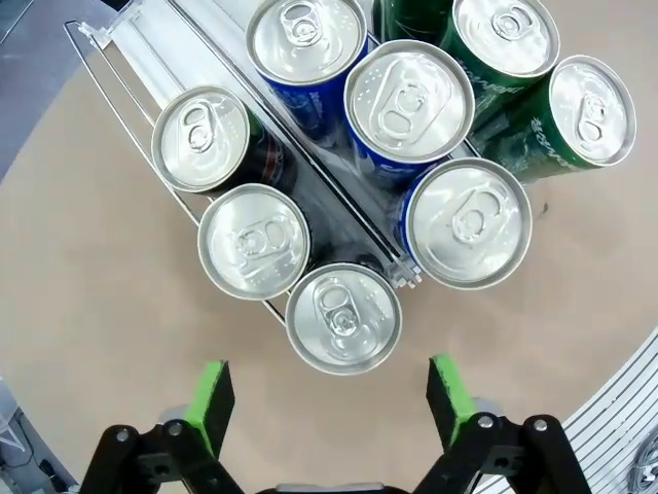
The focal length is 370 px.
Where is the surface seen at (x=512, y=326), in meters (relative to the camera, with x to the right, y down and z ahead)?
(0.152, 0.065, 0.279)

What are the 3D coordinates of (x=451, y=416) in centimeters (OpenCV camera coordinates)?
(3.9, 5.3, 10.5)

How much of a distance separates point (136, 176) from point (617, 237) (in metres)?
0.44

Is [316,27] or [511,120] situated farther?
[511,120]

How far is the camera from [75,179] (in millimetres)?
304

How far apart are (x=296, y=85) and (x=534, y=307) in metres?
0.26

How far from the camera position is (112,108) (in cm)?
29.3

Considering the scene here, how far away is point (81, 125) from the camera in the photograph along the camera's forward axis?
0.30 metres

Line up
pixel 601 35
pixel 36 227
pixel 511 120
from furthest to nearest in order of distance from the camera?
pixel 36 227 > pixel 601 35 > pixel 511 120

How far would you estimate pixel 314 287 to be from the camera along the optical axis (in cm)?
16.2

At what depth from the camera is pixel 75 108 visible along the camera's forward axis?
29.8cm

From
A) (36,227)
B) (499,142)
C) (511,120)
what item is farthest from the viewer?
(36,227)

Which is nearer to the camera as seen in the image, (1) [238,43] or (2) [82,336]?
(1) [238,43]

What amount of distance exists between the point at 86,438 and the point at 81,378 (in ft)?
0.29

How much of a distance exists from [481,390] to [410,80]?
0.860ft

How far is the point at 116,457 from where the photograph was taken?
0.08 m

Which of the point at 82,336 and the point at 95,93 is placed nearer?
the point at 95,93

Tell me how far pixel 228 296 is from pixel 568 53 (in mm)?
373

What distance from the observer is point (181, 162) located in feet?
0.54

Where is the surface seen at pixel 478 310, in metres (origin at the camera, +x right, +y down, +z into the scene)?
(0.120, 0.049, 0.280)

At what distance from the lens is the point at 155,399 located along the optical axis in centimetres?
31.6

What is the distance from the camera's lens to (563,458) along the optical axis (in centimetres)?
7.1

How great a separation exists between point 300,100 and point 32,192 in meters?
0.35
